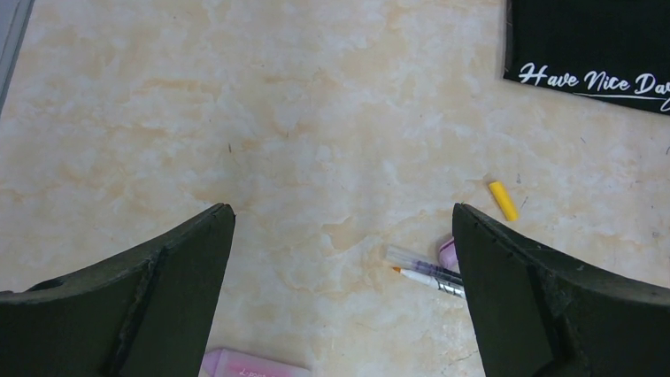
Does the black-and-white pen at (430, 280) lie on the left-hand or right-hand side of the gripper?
Right.
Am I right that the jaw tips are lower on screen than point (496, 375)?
No.
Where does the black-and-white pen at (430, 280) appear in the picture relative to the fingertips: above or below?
Below.
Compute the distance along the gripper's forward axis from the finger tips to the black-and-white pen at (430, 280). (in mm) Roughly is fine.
63 mm.
